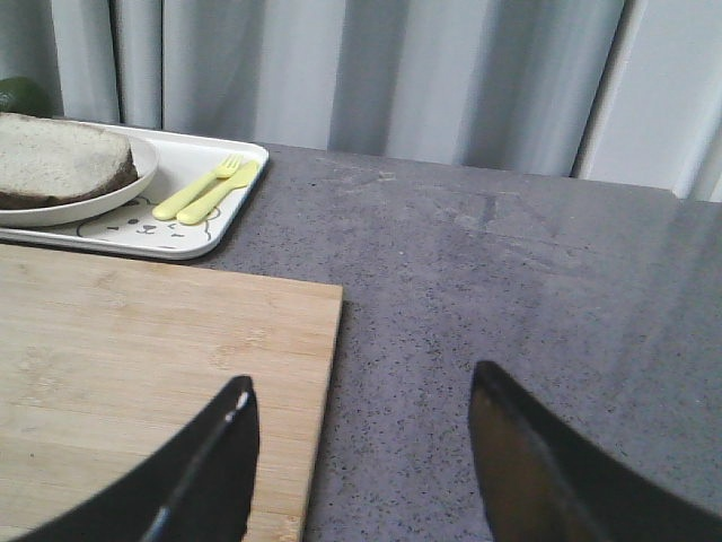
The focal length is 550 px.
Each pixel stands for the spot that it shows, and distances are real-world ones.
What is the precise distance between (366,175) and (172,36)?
0.29m

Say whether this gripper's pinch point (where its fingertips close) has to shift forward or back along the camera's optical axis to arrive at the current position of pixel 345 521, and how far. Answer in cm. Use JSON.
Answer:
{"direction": "forward", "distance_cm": 16.7}

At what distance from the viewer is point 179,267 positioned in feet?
1.42

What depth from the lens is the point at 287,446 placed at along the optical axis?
299 mm

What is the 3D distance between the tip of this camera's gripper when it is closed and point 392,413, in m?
0.24

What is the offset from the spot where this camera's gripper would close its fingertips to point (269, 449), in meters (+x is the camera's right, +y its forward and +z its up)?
(-0.050, 0.179, -0.070)

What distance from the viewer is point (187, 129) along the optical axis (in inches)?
30.05

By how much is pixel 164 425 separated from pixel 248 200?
0.32 metres

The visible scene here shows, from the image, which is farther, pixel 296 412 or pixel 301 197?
pixel 301 197

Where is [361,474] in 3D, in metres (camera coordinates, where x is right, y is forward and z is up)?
(0.002, 0.308, -0.119)

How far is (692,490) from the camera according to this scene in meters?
0.32

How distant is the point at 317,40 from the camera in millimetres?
703

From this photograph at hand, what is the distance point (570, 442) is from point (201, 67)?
737 millimetres

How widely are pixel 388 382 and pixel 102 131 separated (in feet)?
1.22

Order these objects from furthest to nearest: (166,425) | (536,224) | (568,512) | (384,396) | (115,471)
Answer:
1. (536,224)
2. (384,396)
3. (166,425)
4. (115,471)
5. (568,512)

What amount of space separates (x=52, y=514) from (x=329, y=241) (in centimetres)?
32.6

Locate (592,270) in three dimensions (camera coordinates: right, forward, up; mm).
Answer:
(223, 530, -12)

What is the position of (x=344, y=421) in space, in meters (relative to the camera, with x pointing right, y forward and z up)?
(-0.008, 0.338, -0.099)

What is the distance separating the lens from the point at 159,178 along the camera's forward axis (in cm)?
60.2

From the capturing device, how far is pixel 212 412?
0.10 metres

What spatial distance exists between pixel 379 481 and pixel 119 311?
209mm

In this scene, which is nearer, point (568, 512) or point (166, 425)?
point (568, 512)

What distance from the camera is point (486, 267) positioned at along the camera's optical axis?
1.699ft

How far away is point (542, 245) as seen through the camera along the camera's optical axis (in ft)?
1.85

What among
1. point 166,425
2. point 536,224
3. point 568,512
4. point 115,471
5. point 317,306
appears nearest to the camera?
point 568,512

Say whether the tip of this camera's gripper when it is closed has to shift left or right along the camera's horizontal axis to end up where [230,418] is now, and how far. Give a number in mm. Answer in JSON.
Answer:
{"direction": "left", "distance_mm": 24}

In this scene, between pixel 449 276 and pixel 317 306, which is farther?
pixel 449 276
